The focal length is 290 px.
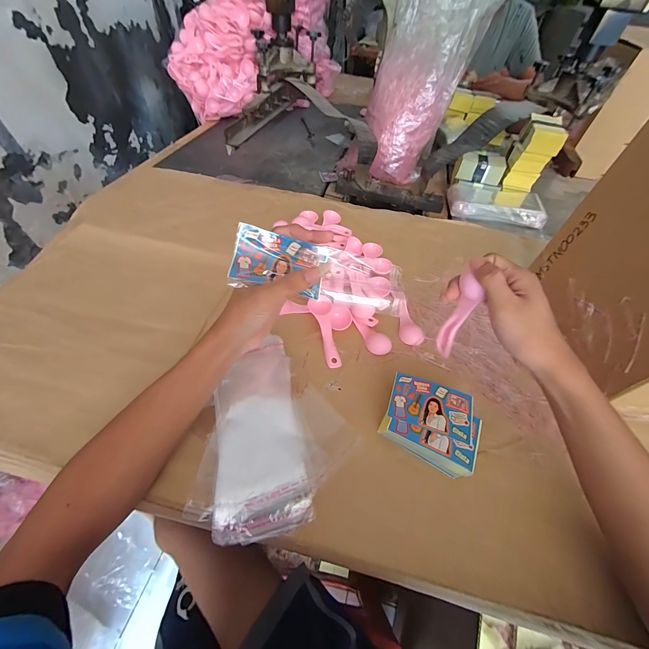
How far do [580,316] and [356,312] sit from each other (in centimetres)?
30.3

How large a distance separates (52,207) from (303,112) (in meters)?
0.853

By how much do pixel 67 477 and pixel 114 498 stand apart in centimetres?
4.3

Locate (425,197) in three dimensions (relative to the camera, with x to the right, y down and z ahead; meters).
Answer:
(0.221, -0.278, 0.628)

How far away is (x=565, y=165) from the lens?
0.584 m

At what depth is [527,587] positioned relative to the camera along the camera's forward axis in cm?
25.5

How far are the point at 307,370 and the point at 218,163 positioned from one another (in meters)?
0.603

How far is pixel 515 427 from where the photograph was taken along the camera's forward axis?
341 mm

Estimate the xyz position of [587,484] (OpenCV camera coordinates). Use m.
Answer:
(0.237, 0.144, 0.259)

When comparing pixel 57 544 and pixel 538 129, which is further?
pixel 538 129

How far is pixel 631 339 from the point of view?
1.073ft

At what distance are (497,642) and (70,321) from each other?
0.962 m

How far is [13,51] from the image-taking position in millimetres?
729

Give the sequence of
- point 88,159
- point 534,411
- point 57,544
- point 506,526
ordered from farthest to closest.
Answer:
1. point 88,159
2. point 534,411
3. point 506,526
4. point 57,544

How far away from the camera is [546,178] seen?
81.1cm

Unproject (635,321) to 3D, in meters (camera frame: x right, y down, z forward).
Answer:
(0.352, -0.003, 0.326)

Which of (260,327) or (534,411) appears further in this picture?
(534,411)

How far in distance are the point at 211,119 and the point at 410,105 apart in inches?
23.94

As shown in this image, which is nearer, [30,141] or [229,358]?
[229,358]

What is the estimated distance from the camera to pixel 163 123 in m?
1.219

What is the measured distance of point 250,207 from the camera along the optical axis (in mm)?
603

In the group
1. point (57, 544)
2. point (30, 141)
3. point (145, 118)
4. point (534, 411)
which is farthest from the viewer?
point (145, 118)

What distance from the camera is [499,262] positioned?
0.284m
